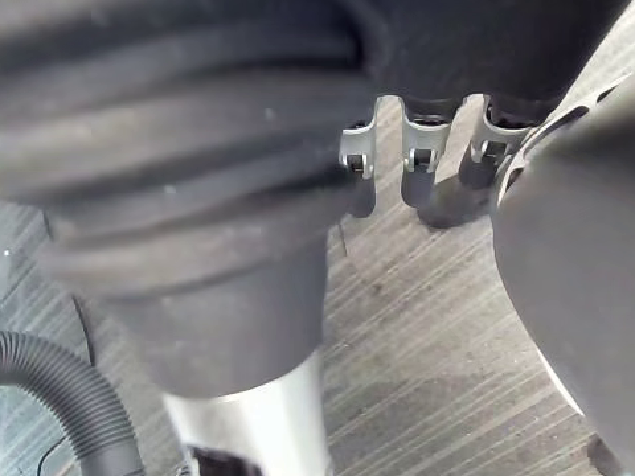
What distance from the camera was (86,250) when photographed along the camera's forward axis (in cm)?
5.0

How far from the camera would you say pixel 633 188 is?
68mm

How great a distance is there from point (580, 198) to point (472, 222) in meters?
0.487

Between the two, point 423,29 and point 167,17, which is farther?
point 423,29

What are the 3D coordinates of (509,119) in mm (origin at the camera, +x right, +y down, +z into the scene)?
(65, -39, 135)

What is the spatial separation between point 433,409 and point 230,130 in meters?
0.611

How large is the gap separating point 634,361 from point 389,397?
565 mm

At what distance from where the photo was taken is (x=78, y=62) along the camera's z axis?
0.044 metres

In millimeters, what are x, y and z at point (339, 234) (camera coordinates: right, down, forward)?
(33, -4, 598)

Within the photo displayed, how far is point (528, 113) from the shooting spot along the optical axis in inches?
4.12

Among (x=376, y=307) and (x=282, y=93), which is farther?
(x=376, y=307)

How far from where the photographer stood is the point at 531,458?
0.531 meters

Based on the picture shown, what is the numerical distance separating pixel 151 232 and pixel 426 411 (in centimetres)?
61.1

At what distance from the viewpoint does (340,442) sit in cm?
61.7

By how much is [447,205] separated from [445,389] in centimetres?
26.6

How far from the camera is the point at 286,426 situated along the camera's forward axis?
43 millimetres

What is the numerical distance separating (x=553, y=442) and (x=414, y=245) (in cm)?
33.6

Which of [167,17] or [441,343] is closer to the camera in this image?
[167,17]

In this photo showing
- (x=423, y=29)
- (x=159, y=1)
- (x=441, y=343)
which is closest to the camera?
(x=159, y=1)

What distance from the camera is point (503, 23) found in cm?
7.5

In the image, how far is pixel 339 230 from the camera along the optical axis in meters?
0.598

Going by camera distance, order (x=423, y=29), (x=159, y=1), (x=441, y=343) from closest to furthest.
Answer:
1. (x=159, y=1)
2. (x=423, y=29)
3. (x=441, y=343)

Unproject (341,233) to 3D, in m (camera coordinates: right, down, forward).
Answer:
(0.037, -0.006, 0.597)
